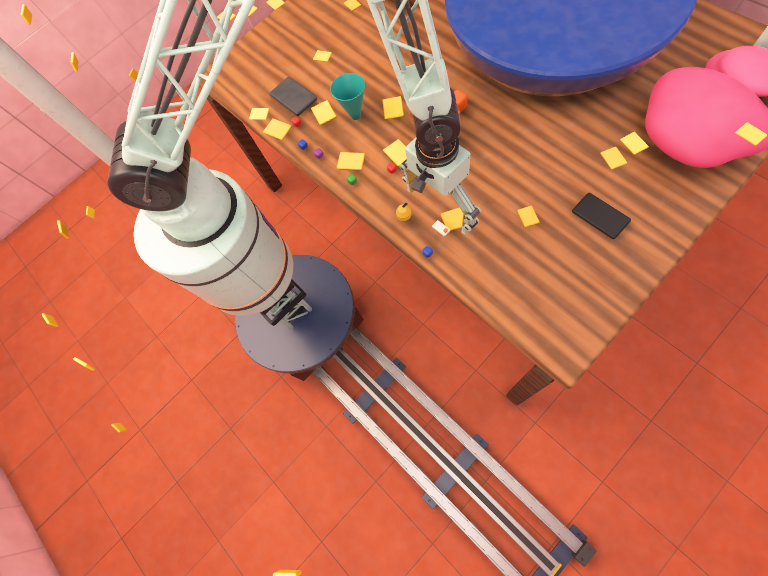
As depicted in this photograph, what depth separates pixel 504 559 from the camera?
1.537 meters

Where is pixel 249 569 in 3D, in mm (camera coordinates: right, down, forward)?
(-519, 1086, 1679)

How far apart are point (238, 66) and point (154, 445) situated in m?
1.612

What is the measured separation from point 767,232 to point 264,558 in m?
2.449

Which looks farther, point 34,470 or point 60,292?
point 60,292

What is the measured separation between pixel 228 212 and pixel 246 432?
3.849 ft

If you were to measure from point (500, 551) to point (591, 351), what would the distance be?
0.933 m

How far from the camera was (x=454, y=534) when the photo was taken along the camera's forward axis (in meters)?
1.620

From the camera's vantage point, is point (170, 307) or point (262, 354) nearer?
point (262, 354)

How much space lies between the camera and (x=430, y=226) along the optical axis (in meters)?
1.293

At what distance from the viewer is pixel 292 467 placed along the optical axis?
5.860 ft

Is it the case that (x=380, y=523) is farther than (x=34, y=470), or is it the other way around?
(x=34, y=470)

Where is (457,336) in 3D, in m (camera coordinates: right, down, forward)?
(0.317, 0.209, 1.874)

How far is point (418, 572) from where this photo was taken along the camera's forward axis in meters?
1.595

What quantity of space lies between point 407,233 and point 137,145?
0.733 metres

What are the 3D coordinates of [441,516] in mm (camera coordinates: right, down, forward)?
(218, 865, 1647)

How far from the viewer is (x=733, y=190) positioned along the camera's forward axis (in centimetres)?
119.7

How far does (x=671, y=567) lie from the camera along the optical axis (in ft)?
4.897

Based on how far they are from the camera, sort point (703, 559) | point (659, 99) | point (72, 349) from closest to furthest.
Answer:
point (659, 99) → point (703, 559) → point (72, 349)

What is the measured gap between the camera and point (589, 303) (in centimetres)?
114.7

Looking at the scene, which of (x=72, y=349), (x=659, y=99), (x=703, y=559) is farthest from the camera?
(x=72, y=349)

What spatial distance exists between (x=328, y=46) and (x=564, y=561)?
2.040 meters

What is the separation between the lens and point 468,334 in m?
1.870
